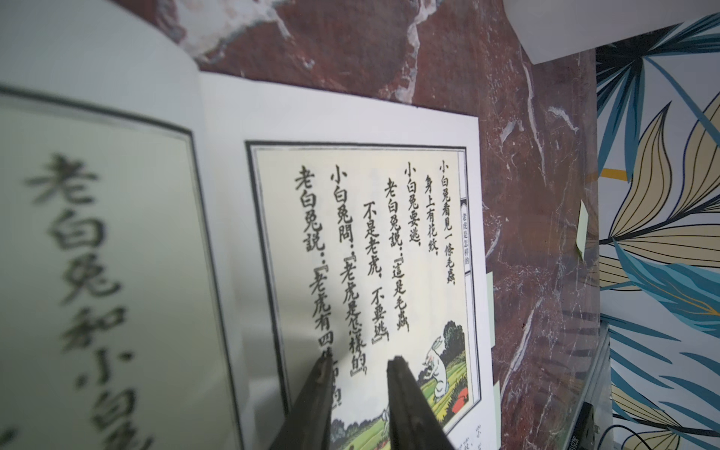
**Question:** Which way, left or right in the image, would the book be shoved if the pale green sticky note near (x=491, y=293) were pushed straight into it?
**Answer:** Left

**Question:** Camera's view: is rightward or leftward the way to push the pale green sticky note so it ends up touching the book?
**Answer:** Leftward

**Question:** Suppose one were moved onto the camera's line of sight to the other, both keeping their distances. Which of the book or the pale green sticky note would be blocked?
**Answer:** The pale green sticky note

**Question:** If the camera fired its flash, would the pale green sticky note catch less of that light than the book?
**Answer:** Yes

